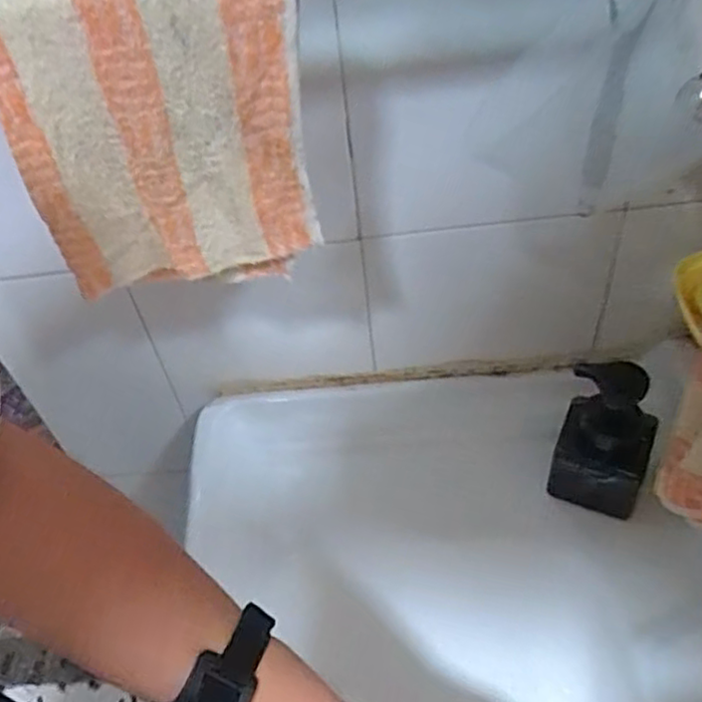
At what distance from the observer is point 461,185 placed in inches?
19.27

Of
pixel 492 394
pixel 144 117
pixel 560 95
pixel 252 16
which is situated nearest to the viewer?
pixel 252 16

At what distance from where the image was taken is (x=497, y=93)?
0.419 metres

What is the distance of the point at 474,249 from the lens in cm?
54.0

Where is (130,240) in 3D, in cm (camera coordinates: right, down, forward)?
(-14.6, -7.3, 43.1)

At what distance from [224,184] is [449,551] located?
369 millimetres

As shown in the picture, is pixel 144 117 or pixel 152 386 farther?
pixel 152 386

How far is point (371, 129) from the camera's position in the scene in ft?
1.501

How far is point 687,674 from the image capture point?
1.529ft

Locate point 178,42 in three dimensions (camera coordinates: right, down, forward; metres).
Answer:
(-0.089, -0.160, 0.340)

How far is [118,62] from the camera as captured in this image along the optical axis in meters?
0.342

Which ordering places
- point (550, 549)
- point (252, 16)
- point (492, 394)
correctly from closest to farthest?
point (252, 16) < point (550, 549) < point (492, 394)

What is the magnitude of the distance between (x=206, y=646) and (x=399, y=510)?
28.1 cm

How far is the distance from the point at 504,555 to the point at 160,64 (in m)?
0.458

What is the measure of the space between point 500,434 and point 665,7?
36.5 cm

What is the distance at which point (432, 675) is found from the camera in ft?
1.882

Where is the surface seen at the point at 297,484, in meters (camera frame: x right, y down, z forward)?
(-0.051, 0.125, 0.616)

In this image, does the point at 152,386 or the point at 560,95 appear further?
the point at 152,386

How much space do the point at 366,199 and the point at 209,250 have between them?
13.7cm

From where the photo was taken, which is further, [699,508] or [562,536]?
[562,536]

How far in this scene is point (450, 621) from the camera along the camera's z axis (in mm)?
563

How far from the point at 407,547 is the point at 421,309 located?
21.0 cm

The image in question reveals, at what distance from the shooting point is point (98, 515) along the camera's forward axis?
35.2 cm
